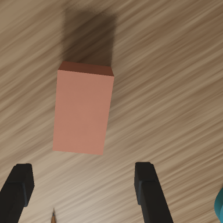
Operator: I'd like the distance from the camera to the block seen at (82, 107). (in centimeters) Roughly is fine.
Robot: Somewhere near 24 cm.
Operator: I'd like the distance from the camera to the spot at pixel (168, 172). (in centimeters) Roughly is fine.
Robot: Somewhere near 32 cm.
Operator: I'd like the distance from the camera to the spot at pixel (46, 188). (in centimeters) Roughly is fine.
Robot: Somewhere near 32 cm.
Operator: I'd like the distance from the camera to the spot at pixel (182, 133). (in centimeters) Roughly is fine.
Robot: Somewhere near 30 cm.
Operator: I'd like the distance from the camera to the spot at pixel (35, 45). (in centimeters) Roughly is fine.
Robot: Somewhere near 25 cm.
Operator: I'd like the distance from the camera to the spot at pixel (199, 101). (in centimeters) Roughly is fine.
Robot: Somewhere near 29 cm.
